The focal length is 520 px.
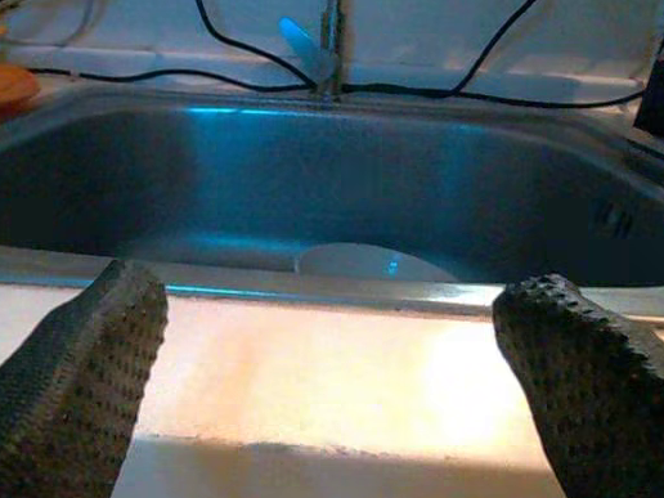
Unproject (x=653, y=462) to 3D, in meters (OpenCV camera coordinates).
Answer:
(0.039, 0.026, 0.065)

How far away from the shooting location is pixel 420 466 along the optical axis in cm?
13.3

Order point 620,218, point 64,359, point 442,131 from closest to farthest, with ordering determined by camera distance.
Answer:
point 64,359
point 620,218
point 442,131

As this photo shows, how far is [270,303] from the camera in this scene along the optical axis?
7.30 inches

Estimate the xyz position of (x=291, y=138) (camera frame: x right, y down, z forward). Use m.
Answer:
(-0.044, -0.116, 0.533)

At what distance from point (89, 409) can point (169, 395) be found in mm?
79

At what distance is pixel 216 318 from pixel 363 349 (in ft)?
0.17

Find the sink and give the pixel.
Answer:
(312, 196)

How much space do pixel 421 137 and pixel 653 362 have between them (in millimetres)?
478

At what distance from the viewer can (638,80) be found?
1.976ft

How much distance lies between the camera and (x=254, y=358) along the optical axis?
158 mm

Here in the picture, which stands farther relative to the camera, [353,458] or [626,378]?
[353,458]

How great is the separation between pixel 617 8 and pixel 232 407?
624 millimetres

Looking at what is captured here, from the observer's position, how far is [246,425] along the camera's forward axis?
13.5 centimetres

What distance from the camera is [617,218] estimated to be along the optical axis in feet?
1.30

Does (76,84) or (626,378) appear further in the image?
(76,84)

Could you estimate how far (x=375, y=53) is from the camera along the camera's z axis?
0.59 metres

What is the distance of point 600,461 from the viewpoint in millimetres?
74
